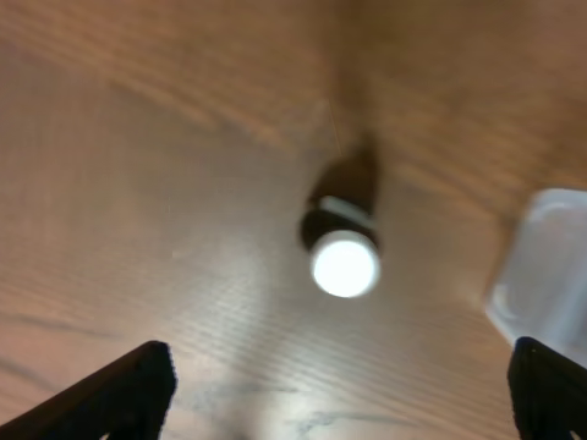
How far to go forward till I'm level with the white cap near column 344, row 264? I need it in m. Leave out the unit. 0.093
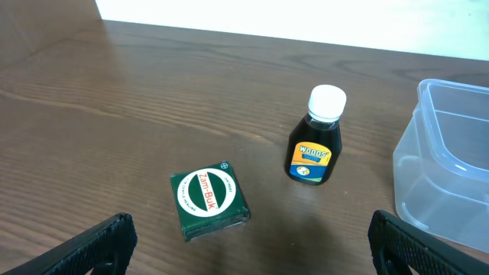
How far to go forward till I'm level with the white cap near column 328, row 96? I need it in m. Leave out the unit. 0.138
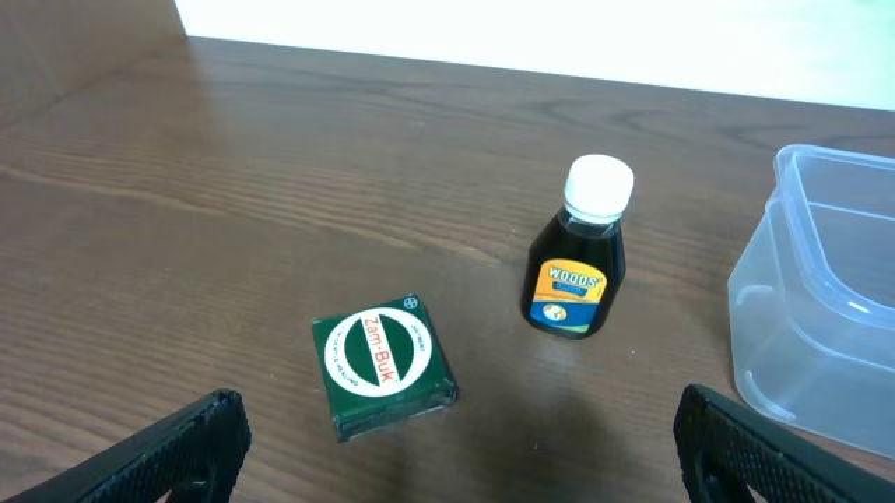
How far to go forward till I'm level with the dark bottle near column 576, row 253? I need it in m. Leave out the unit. 0.141
